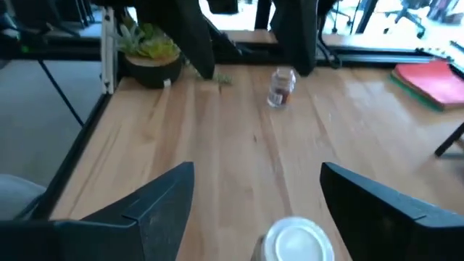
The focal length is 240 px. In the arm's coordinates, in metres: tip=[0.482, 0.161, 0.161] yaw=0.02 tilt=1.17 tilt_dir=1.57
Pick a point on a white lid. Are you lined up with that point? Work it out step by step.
White lid: at (297, 242)
Going straight down, the gripper lands: below the picture
Offset right in the picture ≈ 0.033 m
Offset up in the picture ≈ -0.006 m, after correcting for the viewing angle (in raw pixels, the point is above the landing spot)
Picture right, in the arm's axes = (cos(yaw), sin(yaw)) = (cos(0.02), sin(0.02)) = (1.000, 0.020)
Picture up, in the arm's axes = (-sin(yaw), cos(yaw)) = (-0.020, 1.000)
Move = offset right · picture right + offset up · picture up = 0.033 · (1.000, 0.020) + (-0.006) · (-0.020, 1.000) = (0.033, -0.005) m
Goal = tip + move = (0.482, 0.161) + (0.033, -0.005) = (0.515, 0.156) m
Distance to move = √(0.033² + (-0.005)²) = 0.033 m
Lined up (within 0.02 m)? 0.033 ≥ 0.02, so no
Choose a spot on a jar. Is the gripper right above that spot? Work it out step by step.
Jar: at (284, 79)
Going straight down, the gripper lands: below the picture
Offset right in the picture ≈ 0.073 m
Offset up in the picture ≈ 0.274 m
Picture right, in the arm's axes = (cos(yaw), sin(yaw)) = (cos(0.02), sin(0.02)) = (1.000, 0.020)
Picture up, in the arm's axes = (-sin(yaw), cos(yaw)) = (-0.020, 1.000)
Move = offset right · picture right + offset up · picture up = 0.073 · (1.000, 0.020) + 0.274 · (-0.020, 1.000) = (0.068, 0.275) m
Goal = tip + move = (0.482, 0.161) + (0.068, 0.275) = (0.550, 0.436) m
Distance to move = √(0.068² + 0.275²) = 0.283 m
Lined up (within 0.02 m)? 0.283 ≥ 0.02, so no
